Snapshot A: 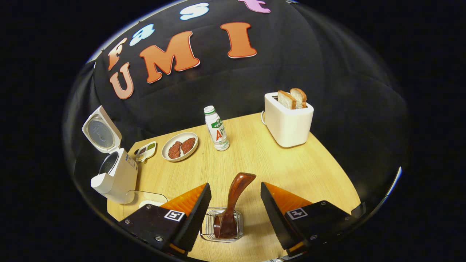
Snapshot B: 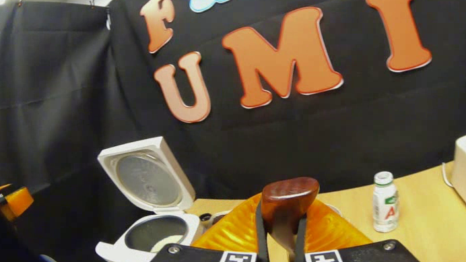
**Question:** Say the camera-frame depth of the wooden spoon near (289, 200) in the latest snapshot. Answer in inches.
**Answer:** About 4.0 inches.

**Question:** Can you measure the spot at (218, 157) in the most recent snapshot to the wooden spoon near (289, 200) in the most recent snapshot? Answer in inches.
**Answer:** About 32.3 inches.

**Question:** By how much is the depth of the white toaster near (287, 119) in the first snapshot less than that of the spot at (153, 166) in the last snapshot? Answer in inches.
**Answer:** 7.3 inches.

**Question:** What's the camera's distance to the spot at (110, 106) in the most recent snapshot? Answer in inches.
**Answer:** About 39.7 inches.

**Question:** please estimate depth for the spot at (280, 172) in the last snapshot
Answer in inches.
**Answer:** About 31.2 inches.

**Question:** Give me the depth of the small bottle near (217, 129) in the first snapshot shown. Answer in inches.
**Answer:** About 15.3 inches.

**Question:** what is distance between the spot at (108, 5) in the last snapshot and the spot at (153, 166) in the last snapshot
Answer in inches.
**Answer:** About 51.2 inches.

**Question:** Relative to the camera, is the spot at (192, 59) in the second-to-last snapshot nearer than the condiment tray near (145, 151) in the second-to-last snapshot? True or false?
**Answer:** True.

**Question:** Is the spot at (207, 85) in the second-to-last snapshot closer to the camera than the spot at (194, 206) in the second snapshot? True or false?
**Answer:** True.

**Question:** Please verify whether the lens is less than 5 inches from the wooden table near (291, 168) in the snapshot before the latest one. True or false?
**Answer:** False.

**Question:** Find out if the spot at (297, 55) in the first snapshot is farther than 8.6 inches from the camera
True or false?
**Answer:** True.

